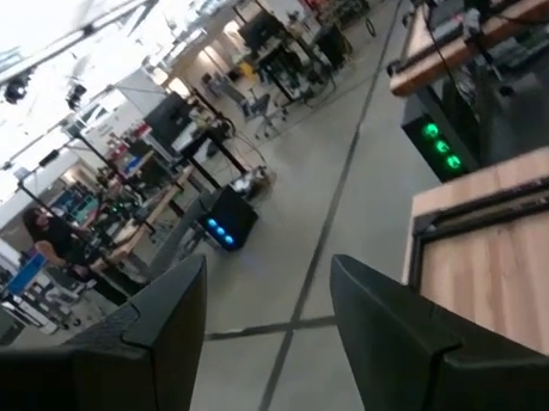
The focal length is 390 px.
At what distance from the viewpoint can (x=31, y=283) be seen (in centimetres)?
399.5

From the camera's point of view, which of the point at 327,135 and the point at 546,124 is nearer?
the point at 546,124

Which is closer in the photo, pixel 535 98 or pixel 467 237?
pixel 467 237

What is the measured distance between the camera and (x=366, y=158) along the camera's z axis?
11.567 feet

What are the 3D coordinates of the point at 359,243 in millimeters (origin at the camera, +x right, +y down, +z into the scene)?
(549, 247, 2597)

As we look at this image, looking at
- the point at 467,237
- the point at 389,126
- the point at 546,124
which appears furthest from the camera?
the point at 389,126

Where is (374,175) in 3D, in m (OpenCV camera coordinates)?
(0.795, -0.244, 3.186)

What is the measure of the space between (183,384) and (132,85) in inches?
214.81

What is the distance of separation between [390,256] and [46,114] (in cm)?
454.0

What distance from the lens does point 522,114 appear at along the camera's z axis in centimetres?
223.3

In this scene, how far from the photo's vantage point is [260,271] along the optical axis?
3.244 m

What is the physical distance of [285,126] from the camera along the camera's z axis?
20.063 feet

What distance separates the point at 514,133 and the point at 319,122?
328.9 cm

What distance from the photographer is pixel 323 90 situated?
6.157 m

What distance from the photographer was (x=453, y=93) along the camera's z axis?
1.992 meters

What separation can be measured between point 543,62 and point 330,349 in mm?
2043

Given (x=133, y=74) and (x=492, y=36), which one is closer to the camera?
(x=492, y=36)

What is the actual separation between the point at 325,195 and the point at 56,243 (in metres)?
2.773

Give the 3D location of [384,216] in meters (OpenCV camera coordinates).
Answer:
(0.721, 0.076, 2.640)

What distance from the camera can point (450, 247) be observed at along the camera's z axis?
32.03 inches

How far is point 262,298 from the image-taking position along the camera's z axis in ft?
9.475

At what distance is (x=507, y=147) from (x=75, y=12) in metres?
4.762

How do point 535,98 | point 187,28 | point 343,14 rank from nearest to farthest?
point 535,98, point 187,28, point 343,14
